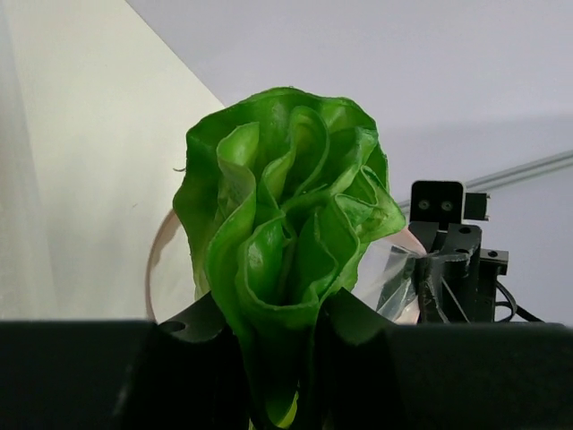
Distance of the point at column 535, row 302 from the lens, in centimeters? Maybe 76.2cm.
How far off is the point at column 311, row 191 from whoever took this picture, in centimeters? About 10.6cm from the camera.
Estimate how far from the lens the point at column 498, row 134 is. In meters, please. Its depth is about 0.774m.
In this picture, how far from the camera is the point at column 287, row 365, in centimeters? Looks like 8.7cm.
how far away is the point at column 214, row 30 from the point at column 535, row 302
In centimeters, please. It comes to 84.7cm.
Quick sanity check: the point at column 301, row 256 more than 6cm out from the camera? yep
